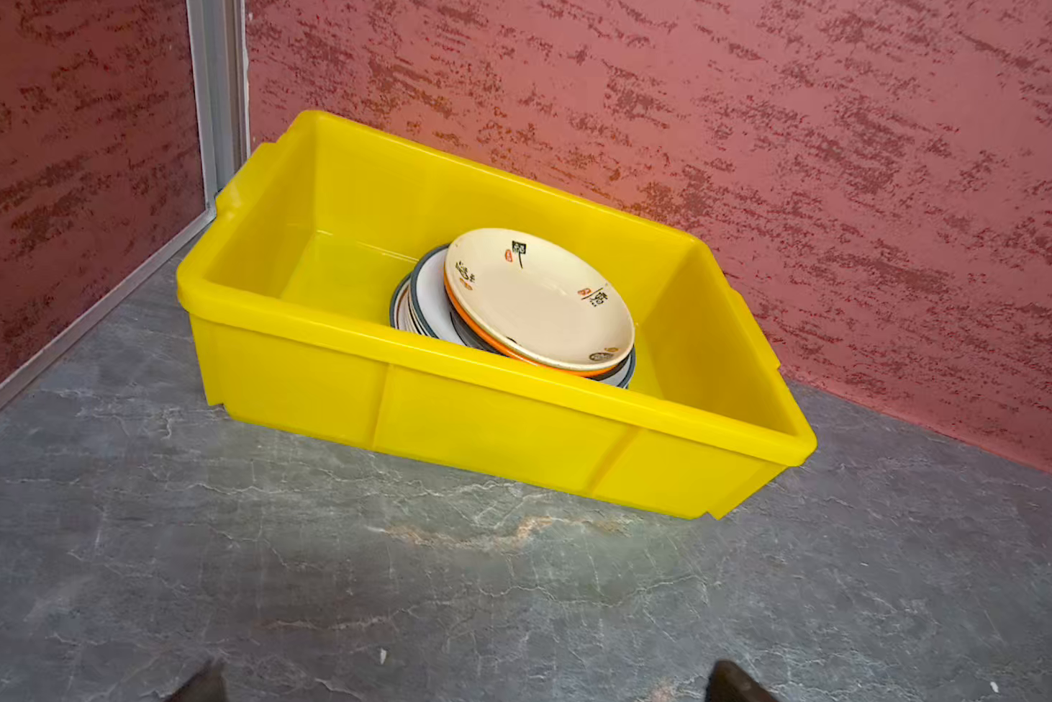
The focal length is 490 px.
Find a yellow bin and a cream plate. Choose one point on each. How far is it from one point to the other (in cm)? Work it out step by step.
Yellow bin: at (344, 199), depth ≈ 42.9 cm
Cream plate: at (536, 298), depth ≈ 38.6 cm
Offset across the image ≈ 18.7 cm
Depth offset = 42.9 - 38.6 = 4.3 cm
Total distance = sqrt(offset across the image^2 + depth offset^2) = sqrt(18.7^2 + 4.3^2) = 19.2 cm
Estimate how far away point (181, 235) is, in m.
0.47
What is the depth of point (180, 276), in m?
0.23
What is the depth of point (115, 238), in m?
0.39
